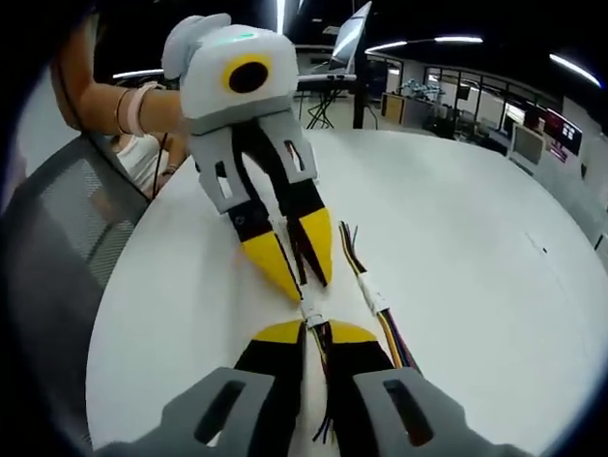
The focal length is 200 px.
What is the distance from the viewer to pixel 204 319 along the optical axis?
5.06 inches

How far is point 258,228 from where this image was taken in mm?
123

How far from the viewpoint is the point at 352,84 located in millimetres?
432

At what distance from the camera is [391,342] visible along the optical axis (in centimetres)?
11.1

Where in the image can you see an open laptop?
(350, 36)

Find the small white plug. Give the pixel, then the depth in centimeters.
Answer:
(311, 318), 13.0 centimeters

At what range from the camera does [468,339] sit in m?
0.10

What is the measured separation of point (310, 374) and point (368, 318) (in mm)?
56

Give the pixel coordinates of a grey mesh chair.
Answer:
(61, 249)

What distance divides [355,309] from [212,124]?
16.2 centimetres

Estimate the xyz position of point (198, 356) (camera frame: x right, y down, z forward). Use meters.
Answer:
(-0.073, 0.087, 0.105)

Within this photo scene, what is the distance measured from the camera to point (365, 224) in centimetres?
20.4

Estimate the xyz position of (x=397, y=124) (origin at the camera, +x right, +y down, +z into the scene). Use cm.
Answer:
(216.9, -245.0, 395.0)

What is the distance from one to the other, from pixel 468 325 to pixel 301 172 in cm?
17.8

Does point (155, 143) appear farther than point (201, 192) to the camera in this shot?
Yes

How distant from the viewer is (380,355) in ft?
0.23

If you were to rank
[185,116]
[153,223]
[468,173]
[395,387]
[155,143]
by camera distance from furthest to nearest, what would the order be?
[155,143]
[468,173]
[153,223]
[185,116]
[395,387]

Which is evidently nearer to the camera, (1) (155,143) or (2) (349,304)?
(2) (349,304)

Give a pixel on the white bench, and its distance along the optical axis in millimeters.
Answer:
(477, 249), 167 millimeters

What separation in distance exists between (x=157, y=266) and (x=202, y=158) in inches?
4.93

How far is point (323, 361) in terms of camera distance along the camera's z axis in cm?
10.6
